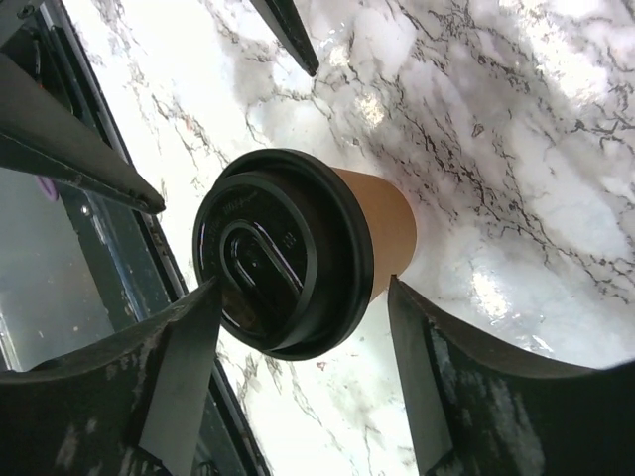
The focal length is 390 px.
Gripper pointing at the cup with under 1 centimetre of offset from its axis?
No

In the direction the gripper is pointing, how far off is the cup?
Estimated 0.6 centimetres.

